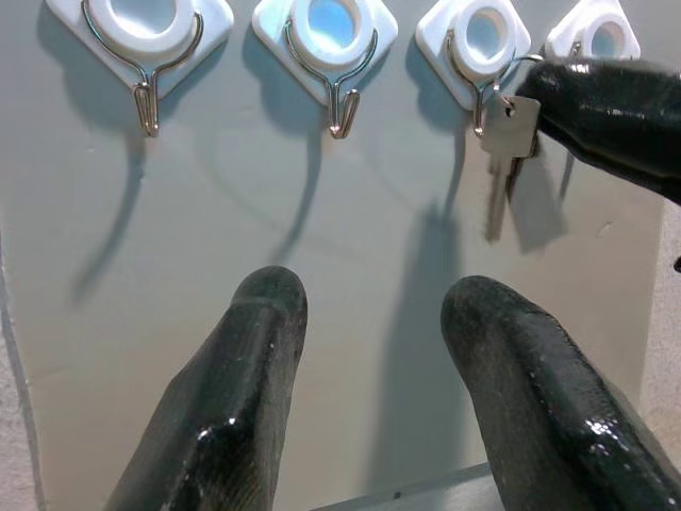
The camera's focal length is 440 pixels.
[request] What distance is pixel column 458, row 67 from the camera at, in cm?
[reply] around 16.7 cm
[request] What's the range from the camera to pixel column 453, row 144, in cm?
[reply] around 18.0 cm
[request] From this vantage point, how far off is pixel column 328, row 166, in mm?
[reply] around 164 mm
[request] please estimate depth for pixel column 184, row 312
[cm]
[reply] around 15.7 cm
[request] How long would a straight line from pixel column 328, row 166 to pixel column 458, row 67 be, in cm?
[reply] around 6.3 cm
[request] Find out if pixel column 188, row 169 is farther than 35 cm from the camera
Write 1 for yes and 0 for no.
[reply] 0
